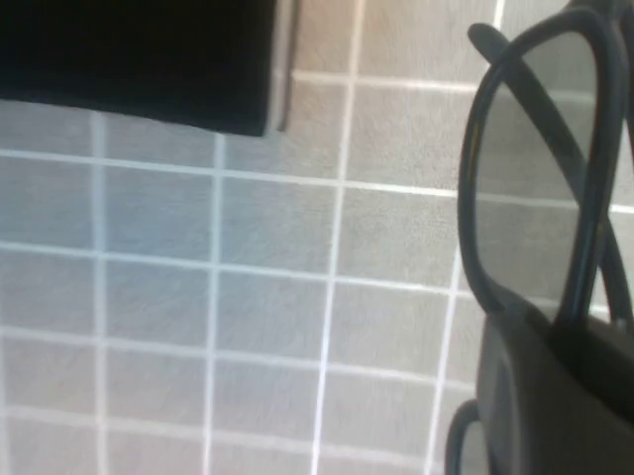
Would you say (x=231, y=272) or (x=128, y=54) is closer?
(x=128, y=54)

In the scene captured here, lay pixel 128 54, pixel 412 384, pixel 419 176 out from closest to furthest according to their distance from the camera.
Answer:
pixel 128 54
pixel 419 176
pixel 412 384

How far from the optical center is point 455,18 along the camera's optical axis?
220 millimetres

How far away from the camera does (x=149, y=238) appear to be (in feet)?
0.832

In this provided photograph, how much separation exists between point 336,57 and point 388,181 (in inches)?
2.03

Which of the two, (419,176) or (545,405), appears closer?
(545,405)

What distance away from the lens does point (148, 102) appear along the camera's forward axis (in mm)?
219

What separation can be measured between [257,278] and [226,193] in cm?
3.8

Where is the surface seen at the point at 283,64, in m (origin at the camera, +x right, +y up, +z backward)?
(-0.009, 0.066, -0.220)

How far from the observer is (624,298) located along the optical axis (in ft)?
0.772

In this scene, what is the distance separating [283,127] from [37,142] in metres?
0.104

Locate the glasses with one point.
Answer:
(594, 178)

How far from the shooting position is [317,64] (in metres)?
0.229

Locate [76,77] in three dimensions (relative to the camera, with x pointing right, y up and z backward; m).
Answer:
(-0.085, 0.061, -0.220)

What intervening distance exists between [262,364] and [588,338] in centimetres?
17.8

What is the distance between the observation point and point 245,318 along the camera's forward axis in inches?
10.14

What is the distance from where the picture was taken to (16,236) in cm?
25.8

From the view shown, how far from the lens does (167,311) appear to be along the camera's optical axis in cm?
26.0
